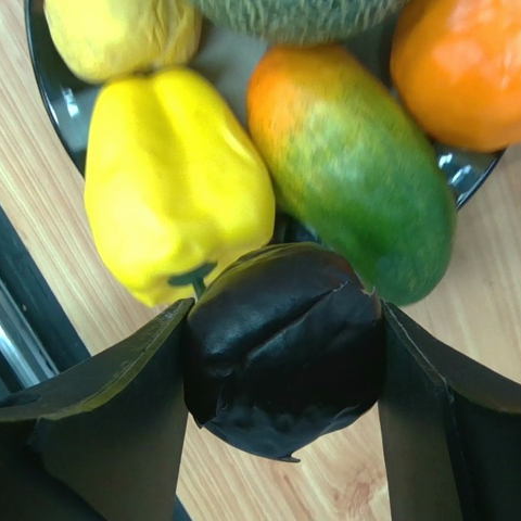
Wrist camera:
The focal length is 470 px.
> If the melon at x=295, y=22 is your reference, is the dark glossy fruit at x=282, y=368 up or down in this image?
down
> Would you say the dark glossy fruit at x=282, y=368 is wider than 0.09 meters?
no
